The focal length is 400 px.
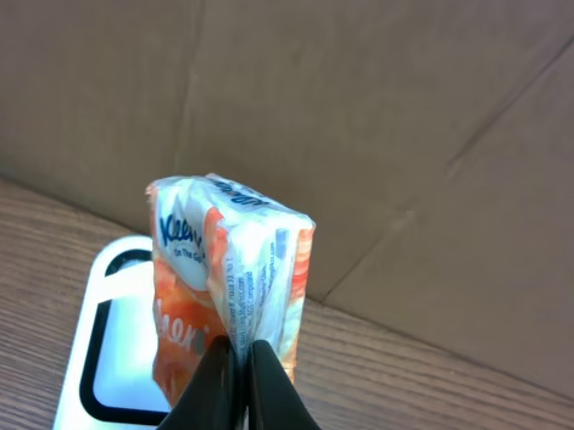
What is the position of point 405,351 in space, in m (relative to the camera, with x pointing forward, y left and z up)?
(0.335, -0.096, -0.112)

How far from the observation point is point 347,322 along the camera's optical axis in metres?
0.332

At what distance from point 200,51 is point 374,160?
109 millimetres

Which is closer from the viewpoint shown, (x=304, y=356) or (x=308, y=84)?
(x=308, y=84)

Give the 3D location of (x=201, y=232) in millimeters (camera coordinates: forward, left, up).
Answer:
(100, 22, -4)

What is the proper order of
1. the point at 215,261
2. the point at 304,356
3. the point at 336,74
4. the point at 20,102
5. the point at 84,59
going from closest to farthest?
1. the point at 215,261
2. the point at 336,74
3. the point at 84,59
4. the point at 20,102
5. the point at 304,356

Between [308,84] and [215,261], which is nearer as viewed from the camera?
[215,261]

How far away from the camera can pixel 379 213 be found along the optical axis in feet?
0.832

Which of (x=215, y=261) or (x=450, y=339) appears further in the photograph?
(x=450, y=339)

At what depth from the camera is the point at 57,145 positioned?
273 mm

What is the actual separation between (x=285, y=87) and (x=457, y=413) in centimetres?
28.0

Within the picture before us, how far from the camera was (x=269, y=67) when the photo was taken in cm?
19.5

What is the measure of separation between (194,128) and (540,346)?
30.5 cm

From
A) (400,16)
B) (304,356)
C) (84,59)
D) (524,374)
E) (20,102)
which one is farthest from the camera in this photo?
(524,374)

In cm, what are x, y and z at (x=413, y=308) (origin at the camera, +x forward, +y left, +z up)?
(32.4, -9.9, -7.4)

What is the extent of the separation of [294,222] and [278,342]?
3.1 cm

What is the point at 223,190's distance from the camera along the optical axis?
111 millimetres

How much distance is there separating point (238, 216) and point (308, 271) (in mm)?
226

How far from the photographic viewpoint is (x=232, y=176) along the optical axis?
0.256 metres

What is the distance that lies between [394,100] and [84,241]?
244 millimetres

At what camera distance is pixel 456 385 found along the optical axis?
1.088 feet

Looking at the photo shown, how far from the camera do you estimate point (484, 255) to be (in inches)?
10.25

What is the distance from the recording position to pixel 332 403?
0.288 meters
